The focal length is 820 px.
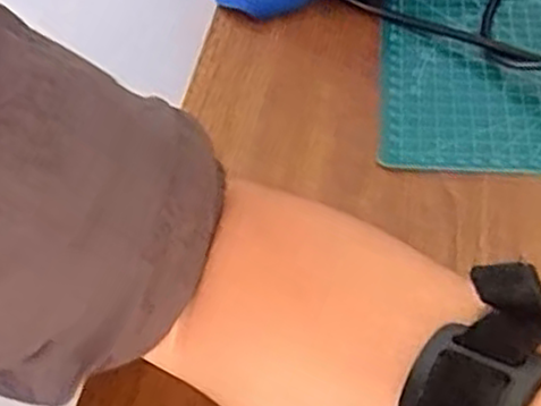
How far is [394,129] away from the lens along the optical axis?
0.461 meters

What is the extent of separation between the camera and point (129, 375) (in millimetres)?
361

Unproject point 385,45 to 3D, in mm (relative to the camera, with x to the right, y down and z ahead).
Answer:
(72, -99, 509)

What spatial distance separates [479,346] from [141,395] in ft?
0.582

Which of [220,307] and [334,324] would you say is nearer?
[334,324]

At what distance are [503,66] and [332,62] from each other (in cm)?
10.3

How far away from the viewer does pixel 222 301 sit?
0.298 meters

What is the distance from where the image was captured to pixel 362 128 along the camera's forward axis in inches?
18.26

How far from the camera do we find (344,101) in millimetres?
480

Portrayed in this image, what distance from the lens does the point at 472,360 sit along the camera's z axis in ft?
0.731

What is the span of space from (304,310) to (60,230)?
8.1 centimetres

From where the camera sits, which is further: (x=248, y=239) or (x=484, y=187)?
(x=484, y=187)

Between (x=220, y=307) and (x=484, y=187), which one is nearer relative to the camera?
(x=220, y=307)

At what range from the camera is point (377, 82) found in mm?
485

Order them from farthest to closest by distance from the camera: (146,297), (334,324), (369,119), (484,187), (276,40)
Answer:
(276,40) > (369,119) > (484,187) > (146,297) > (334,324)

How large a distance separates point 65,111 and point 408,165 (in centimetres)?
22.0

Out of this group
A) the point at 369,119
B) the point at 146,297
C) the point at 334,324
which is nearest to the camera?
the point at 334,324

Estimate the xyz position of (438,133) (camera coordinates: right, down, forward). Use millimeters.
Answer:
(94, -39, 457)

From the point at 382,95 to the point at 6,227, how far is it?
276 millimetres

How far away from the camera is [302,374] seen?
0.261 m

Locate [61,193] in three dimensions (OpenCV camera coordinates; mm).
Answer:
(-64, -3, 260)

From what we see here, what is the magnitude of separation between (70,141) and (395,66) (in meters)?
0.275

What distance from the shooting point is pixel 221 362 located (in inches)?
11.57
